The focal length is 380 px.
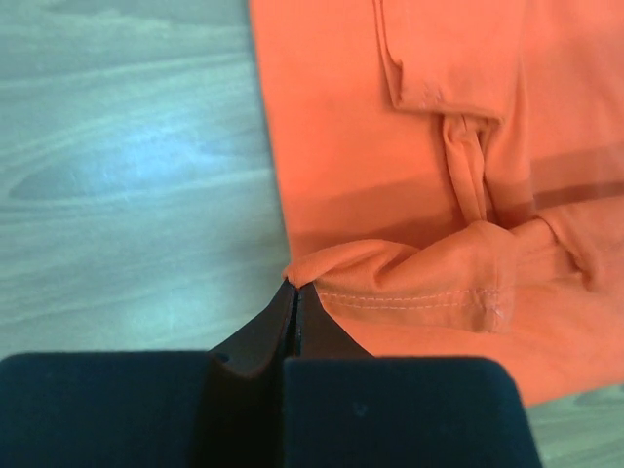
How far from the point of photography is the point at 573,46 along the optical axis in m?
0.196

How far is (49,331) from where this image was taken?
205 mm

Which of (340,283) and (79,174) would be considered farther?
(79,174)

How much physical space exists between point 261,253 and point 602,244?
0.169m

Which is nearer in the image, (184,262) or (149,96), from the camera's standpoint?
(149,96)

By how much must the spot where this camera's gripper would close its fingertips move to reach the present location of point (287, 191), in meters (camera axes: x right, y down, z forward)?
(-0.008, -0.043, 0.045)

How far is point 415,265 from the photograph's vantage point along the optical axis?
6.25 inches

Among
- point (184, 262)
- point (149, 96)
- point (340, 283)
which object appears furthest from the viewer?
point (184, 262)

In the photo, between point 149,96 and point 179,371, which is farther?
point 149,96

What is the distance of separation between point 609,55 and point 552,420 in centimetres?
23.1

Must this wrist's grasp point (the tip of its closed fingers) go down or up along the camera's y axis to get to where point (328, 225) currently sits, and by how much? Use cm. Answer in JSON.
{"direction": "up", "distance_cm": 2.6}

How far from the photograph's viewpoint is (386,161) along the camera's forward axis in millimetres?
196

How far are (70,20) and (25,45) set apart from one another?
0.023 meters

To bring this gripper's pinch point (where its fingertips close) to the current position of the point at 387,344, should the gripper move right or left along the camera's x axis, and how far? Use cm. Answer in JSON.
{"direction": "right", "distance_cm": 4.6}

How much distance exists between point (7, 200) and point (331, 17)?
182 millimetres

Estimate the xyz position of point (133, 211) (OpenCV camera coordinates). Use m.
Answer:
(-0.093, -0.014, 0.195)

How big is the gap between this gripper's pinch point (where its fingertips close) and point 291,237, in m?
0.054

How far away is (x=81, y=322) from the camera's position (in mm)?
206

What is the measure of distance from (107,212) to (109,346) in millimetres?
76

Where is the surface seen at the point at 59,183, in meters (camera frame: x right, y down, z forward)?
(-0.127, -0.027, 0.188)

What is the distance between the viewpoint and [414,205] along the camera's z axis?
203 mm

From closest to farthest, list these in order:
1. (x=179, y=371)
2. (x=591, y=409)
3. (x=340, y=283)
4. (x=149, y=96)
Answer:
(x=179, y=371) → (x=340, y=283) → (x=149, y=96) → (x=591, y=409)

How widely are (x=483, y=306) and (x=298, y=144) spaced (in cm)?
11.3

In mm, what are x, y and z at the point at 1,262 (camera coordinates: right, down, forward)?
(-161, 12, 194)

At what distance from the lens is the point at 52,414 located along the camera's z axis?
31mm

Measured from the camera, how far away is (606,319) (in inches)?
8.56

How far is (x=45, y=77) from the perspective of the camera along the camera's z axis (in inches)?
6.94
